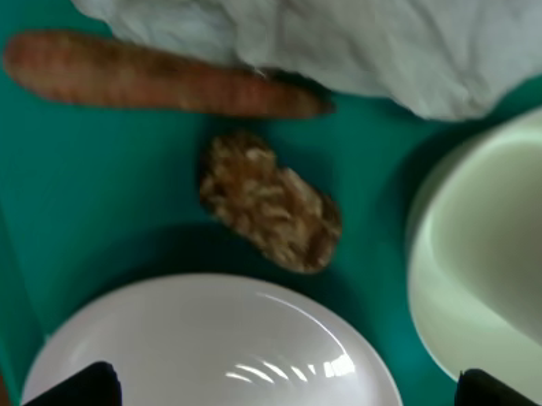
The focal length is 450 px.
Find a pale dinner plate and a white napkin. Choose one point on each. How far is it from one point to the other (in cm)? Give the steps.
Pale dinner plate: pixel (262, 394), depth ≈ 22.6 cm
White napkin: pixel (431, 44), depth ≈ 14.2 cm
Difference in the image plane ≈ 15.5 cm
Depth difference = 22.6 - 14.2 = 8.4 cm
Distance = √(difference in the image plane² + depth difference²) = √(15.5² + 8.4²) = 17.6 cm
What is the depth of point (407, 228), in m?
0.19
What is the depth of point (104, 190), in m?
0.20
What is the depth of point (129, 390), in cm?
22.4
